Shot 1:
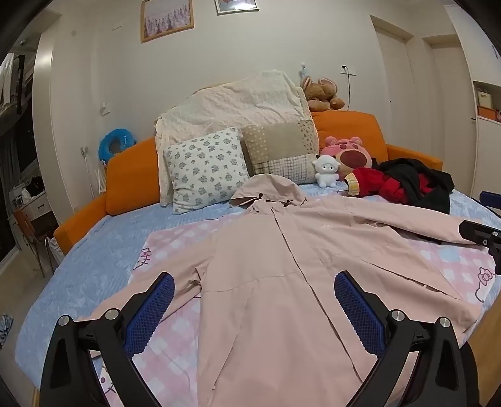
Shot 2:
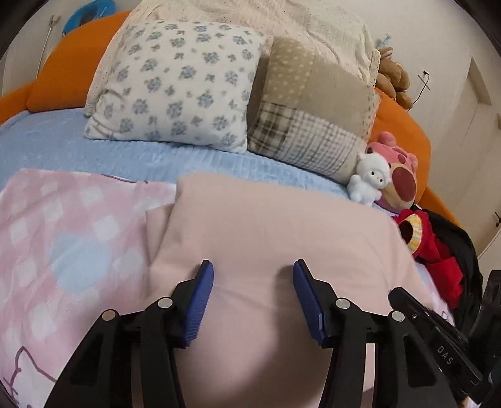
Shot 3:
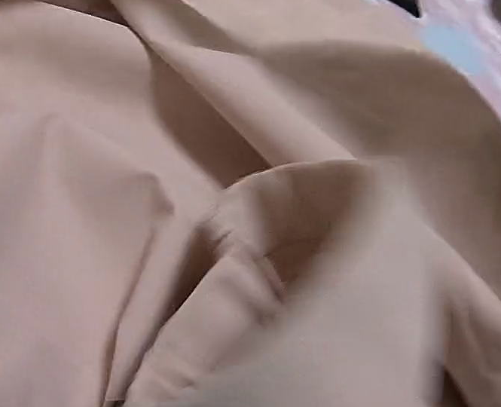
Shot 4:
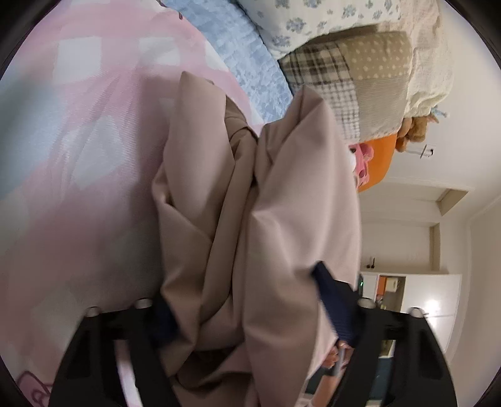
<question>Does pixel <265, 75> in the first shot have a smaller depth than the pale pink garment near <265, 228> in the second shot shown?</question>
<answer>no</answer>
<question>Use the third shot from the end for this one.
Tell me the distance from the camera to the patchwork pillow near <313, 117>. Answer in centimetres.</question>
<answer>45.3 centimetres</answer>
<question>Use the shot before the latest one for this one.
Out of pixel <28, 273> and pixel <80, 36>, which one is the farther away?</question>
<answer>pixel <80, 36></answer>
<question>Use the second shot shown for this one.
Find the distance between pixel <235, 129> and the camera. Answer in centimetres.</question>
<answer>44.9 centimetres</answer>
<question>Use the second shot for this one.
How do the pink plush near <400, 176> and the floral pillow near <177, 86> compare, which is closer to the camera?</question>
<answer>the floral pillow</answer>
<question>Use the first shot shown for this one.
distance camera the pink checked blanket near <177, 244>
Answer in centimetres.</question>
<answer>67.4 centimetres</answer>
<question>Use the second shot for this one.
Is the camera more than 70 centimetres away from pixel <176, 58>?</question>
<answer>no</answer>
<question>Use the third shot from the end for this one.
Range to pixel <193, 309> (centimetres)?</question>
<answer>7.6 centimetres</answer>
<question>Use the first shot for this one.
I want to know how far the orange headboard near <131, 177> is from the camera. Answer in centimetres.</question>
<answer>105.7 centimetres</answer>
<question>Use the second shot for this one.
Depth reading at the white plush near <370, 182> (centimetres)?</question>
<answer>52.3 centimetres</answer>
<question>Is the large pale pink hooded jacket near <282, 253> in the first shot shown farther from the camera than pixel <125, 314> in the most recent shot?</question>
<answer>yes</answer>
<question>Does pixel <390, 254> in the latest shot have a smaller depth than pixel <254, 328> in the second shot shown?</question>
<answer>no</answer>
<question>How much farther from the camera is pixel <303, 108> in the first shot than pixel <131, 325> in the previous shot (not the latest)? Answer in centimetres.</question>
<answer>104.9 centimetres</answer>
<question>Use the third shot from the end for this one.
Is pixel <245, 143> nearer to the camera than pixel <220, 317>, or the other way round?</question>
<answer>pixel <220, 317></answer>
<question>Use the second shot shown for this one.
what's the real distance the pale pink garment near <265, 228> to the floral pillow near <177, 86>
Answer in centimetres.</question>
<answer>37.9 centimetres</answer>
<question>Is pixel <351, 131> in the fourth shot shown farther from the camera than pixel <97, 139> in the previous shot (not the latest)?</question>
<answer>yes</answer>
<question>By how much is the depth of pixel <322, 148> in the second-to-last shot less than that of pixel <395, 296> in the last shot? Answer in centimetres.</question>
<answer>146.1 centimetres</answer>
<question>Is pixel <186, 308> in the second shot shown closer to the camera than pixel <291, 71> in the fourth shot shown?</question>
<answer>yes</answer>
